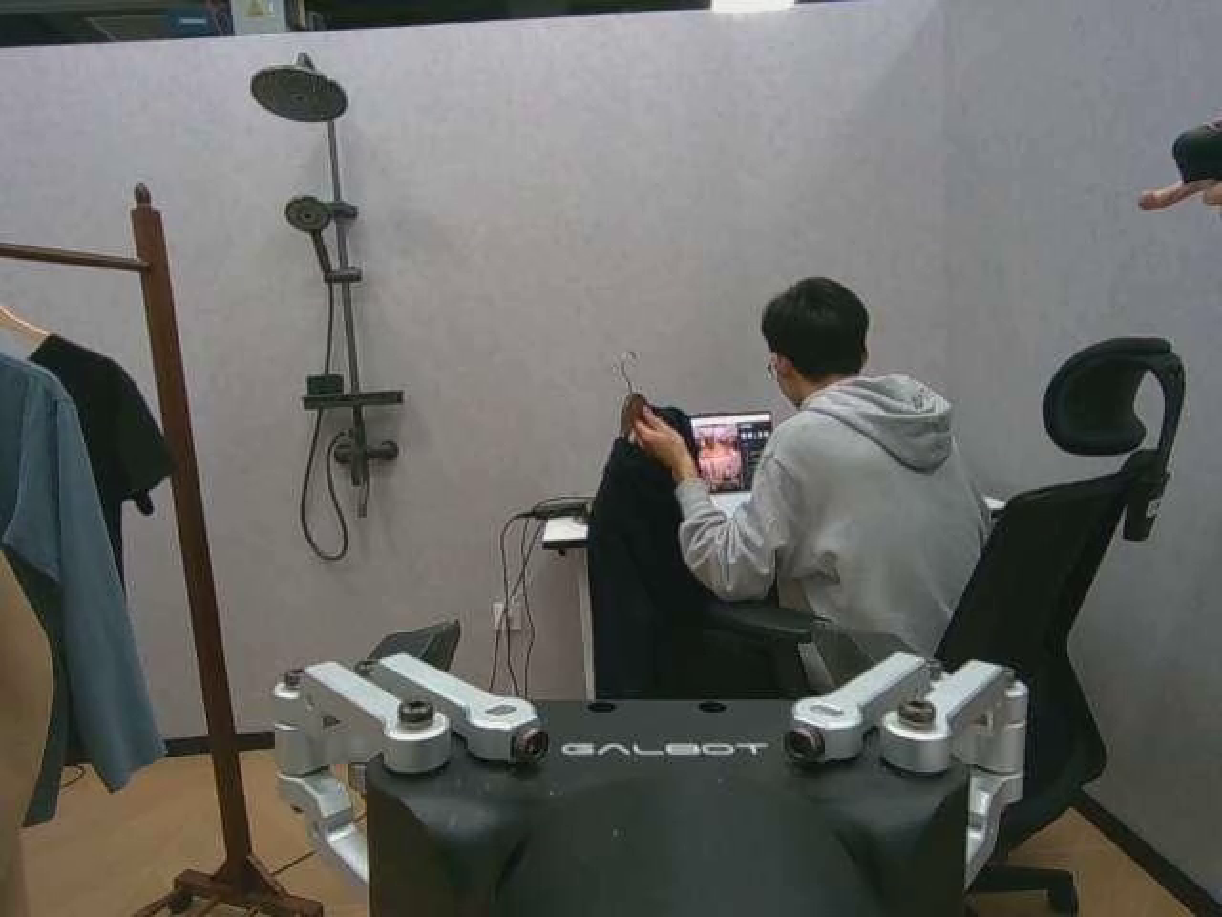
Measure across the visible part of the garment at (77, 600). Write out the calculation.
Real span ≈ 56.2 cm
Edge pixels: (56, 381), (93, 767)
Span in the image = √((93 − 56)² + (767 − 381)²) = 388 px
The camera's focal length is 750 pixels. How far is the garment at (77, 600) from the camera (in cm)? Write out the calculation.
Depth = focal length × real span ÷ span in the image = 750 × 56.2 ÷ 388 = 108.6 cm
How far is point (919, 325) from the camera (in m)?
2.246
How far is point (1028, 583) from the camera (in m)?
1.056
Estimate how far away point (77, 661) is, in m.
1.061
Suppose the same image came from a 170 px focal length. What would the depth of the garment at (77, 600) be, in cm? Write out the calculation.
Depth = focal length × real span ÷ span in the image = 170 × 56.2 ÷ 388 = 24.6 cm
